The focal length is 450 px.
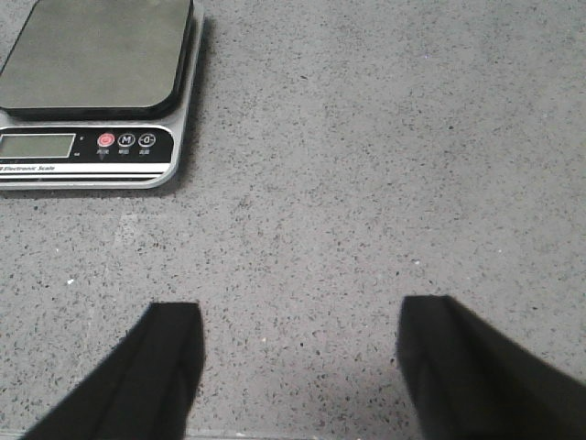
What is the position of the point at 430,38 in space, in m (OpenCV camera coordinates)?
(0.126, -0.152, 0.406)

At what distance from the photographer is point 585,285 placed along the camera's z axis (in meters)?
0.278

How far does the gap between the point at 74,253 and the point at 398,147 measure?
24.0 cm

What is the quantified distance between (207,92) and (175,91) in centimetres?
4.8

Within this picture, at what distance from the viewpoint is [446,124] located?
351mm

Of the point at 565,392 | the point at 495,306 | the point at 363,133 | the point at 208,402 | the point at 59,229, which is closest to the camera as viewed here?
the point at 565,392

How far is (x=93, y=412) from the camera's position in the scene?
72 millimetres

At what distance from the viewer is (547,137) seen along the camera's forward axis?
341 millimetres

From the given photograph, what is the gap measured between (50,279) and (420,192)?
253 mm

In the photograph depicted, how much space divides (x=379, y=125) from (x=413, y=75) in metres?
0.064

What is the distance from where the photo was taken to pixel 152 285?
286 millimetres

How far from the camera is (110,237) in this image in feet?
1.003

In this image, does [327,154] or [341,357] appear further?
[327,154]

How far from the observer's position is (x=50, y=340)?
0.885 feet

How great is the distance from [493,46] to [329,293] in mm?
275

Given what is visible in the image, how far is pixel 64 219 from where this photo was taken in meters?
0.315

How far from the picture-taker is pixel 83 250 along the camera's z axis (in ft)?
0.988

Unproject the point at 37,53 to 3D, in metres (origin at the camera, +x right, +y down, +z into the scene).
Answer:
(-0.197, -0.121, 0.354)

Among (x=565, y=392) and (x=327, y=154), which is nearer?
(x=565, y=392)

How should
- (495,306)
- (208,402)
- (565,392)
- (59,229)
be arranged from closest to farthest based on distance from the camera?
(565,392) → (208,402) → (495,306) → (59,229)

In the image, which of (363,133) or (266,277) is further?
(363,133)

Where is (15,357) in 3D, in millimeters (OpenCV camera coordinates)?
(-161, 86, 265)

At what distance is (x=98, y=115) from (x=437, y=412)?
313mm
